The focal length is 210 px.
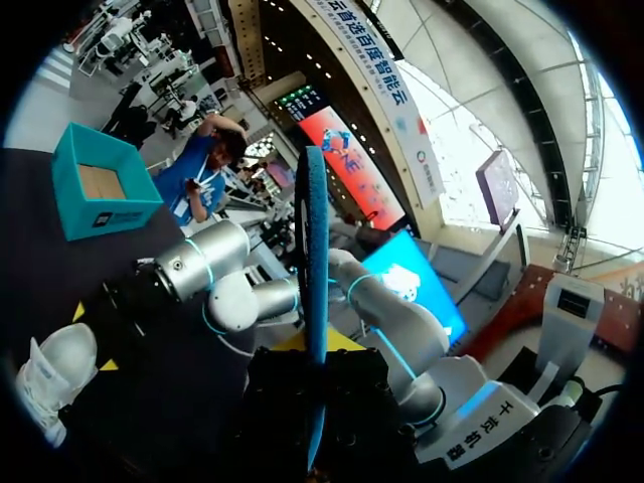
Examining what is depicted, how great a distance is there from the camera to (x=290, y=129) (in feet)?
23.352

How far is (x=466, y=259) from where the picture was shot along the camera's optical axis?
2908 mm

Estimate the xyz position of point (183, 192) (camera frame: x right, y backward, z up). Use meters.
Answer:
(-0.849, -1.099, 0.335)

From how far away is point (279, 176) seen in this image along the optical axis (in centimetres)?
702.1

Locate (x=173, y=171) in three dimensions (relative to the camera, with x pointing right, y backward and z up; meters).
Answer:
(-0.918, -1.043, 0.470)

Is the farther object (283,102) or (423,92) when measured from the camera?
(283,102)

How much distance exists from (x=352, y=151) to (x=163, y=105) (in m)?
6.322

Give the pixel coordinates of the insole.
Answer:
(314, 303)

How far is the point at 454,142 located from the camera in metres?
5.336

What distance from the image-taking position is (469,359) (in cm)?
39.8

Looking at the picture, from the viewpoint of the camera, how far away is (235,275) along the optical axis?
14.86 inches

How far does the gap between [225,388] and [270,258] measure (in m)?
1.767

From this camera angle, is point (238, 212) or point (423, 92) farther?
point (423, 92)

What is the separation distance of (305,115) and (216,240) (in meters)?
8.091

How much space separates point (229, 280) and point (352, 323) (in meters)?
3.792

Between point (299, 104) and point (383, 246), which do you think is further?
point (299, 104)

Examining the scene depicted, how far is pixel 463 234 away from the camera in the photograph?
6.220 metres

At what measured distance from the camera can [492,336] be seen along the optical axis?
1527 mm
